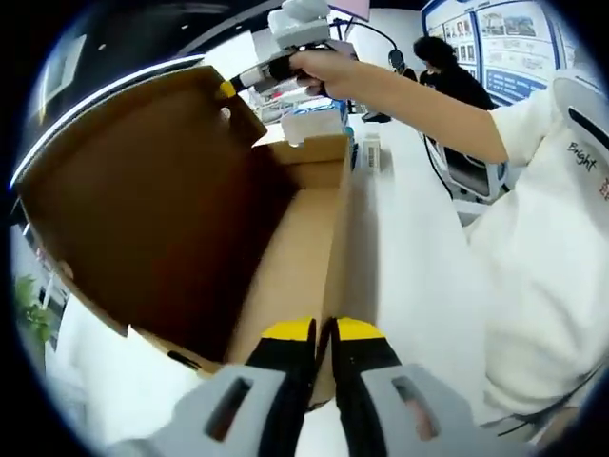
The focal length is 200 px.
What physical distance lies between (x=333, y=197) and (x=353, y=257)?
10.8 cm

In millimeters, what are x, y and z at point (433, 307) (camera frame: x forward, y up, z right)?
(161, -75, 112)

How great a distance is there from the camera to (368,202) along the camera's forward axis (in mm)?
286

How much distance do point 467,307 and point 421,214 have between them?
0.467 feet

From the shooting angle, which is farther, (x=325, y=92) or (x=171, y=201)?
(x=325, y=92)

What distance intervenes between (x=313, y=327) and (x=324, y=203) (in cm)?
21.2

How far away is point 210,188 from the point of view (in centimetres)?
21.1

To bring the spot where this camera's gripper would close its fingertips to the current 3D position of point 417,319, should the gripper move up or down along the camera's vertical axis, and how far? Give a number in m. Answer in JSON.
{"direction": "down", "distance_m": 0.032}

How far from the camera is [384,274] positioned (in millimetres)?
200

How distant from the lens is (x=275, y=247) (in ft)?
0.812

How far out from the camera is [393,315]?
0.167 metres

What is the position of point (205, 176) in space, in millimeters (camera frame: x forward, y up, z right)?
(203, 65, -135)

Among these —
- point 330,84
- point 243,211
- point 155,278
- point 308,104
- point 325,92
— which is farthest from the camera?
point 308,104

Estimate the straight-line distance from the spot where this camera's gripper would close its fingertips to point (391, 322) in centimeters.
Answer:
8.7

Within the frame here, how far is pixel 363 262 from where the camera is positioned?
216 mm

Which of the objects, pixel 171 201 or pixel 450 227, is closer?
pixel 171 201

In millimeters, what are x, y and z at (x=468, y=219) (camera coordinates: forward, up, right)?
(347, 26, 328)

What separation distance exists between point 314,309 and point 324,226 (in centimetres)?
11.2

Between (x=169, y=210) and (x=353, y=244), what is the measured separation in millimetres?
209

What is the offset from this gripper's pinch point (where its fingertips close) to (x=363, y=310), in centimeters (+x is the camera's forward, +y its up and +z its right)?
(5.3, -2.5, 4.6)

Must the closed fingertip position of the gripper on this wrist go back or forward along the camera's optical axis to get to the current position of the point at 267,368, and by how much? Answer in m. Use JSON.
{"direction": "back", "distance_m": 0.064}

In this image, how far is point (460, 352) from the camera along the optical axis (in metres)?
0.122

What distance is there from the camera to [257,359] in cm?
6.6

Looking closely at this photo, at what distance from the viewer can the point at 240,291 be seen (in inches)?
8.21

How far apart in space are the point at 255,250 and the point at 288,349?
0.621ft

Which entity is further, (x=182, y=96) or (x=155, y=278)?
(x=182, y=96)

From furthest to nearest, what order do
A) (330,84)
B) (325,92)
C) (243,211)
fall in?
(243,211) > (325,92) > (330,84)
